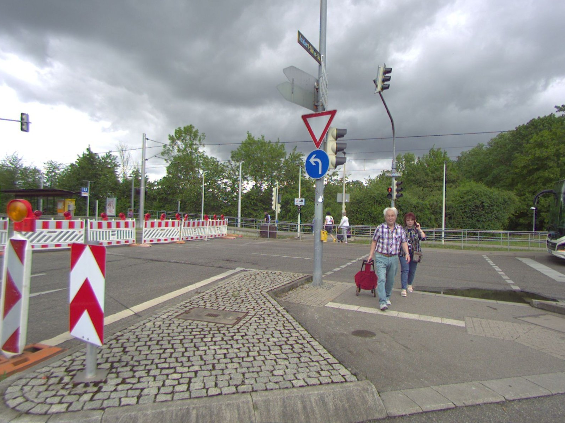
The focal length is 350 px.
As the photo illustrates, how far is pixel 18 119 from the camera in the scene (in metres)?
18.7

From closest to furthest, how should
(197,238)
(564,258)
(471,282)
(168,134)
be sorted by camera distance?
(471,282)
(564,258)
(197,238)
(168,134)

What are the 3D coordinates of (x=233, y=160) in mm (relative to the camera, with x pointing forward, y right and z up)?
(45600, -6464, 6375)

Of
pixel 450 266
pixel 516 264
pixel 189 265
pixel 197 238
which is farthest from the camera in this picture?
pixel 197 238

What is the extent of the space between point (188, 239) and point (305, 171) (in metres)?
11.3

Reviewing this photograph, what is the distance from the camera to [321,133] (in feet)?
23.5

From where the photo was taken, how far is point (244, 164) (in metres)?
40.8

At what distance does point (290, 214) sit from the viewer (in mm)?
37610

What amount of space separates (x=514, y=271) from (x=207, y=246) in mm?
10342

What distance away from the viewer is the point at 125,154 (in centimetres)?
5151

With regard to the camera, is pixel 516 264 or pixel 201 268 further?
pixel 516 264

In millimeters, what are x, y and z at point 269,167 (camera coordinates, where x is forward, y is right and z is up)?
(38253, -1407, 4621)

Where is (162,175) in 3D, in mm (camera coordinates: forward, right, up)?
(44903, -15572, 4571)

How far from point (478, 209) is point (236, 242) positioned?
27.4 m

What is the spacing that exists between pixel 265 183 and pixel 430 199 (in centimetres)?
1656

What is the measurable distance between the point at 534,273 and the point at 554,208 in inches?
237

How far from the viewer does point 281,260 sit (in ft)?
35.0

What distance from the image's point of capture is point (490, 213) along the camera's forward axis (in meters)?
33.8

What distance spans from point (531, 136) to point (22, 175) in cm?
8056

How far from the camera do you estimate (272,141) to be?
127 feet

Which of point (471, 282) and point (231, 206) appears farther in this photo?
point (231, 206)

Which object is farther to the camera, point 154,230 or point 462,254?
point 154,230

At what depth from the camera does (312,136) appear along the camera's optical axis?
726cm
